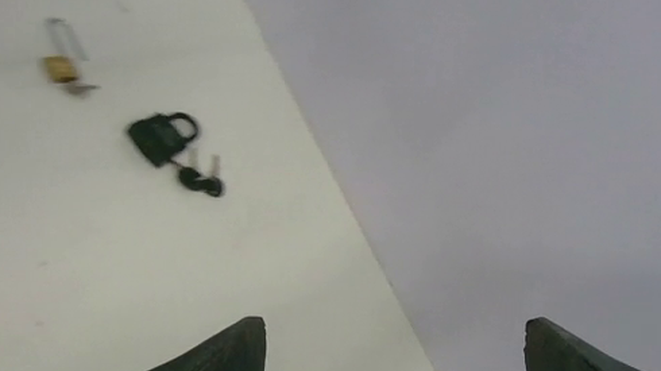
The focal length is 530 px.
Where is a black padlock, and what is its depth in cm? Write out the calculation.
Position in the image: (157, 138)
Endpoints: (151, 116), (180, 151)
Size in pixels = sqrt((180 - 151)**2 + (151 - 116)**2) = 45 px
Actual size ~ 5.1 cm
Distance from the camera = focal length * actual size / size in pixels = 530 * 5.1 / 45 = 60.1 cm
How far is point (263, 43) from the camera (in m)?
0.82
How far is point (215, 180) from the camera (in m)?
0.69
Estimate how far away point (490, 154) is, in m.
0.67
